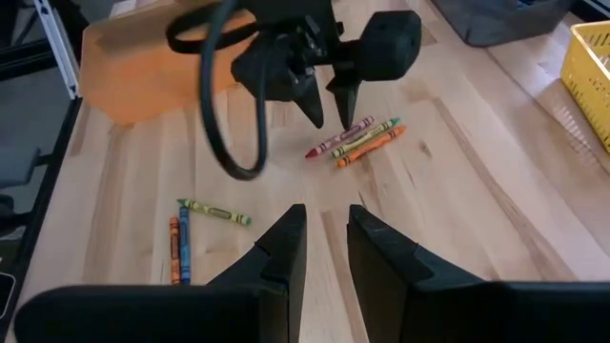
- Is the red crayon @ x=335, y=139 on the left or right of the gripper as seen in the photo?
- Right
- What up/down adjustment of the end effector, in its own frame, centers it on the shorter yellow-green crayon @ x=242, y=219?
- Down: 10.3 centimeters
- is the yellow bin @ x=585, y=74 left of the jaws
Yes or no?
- No
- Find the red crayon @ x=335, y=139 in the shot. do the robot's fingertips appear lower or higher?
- Lower
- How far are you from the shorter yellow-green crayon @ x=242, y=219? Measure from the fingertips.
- 22.2 centimeters
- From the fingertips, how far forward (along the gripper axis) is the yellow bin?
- 23.3 centimeters
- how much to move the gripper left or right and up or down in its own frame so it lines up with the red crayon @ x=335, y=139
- Right: 2.7 centimeters, down: 3.7 centimeters
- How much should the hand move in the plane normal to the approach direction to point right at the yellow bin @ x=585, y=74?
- Right: 27.8 centimeters, up: 3.6 centimeters
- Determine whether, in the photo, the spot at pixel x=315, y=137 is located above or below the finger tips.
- Above
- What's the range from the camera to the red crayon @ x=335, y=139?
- 35.7 centimeters
